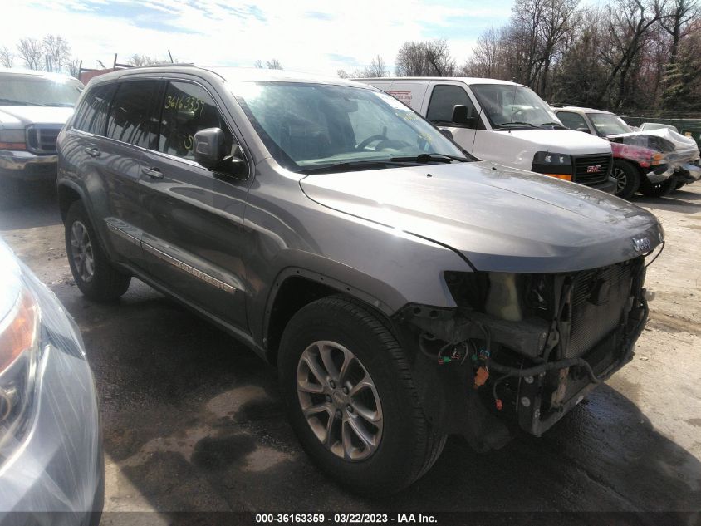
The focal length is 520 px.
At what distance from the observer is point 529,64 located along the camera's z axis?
4698cm

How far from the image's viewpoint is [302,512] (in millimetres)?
2320

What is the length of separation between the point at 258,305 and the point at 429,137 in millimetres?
1755

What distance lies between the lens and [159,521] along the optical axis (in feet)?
7.38

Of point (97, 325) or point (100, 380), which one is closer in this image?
point (100, 380)

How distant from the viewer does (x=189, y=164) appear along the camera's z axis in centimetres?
312

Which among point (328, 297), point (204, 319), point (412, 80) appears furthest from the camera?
point (412, 80)

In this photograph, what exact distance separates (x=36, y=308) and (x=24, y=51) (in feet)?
208

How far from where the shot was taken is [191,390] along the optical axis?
3.29m

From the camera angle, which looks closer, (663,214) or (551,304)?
(551,304)

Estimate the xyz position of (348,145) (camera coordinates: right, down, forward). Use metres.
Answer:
(-0.01, -0.68, 3.07)

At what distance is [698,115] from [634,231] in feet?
114

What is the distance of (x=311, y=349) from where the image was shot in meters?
2.41

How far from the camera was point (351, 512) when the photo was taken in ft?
7.63

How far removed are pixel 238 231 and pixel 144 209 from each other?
44.8 inches

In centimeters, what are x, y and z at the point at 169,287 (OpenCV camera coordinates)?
(-120, 16, 347)

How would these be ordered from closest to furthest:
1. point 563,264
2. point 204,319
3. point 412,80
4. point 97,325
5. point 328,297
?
point 563,264
point 328,297
point 204,319
point 97,325
point 412,80

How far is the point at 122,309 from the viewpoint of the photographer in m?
4.54

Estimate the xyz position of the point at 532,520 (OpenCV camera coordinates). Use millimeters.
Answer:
(804, 1136, 2317)

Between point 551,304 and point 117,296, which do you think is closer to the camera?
point 551,304

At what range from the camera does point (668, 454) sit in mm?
2826

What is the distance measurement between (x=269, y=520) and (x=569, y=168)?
6.68 meters

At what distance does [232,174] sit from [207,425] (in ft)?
4.58
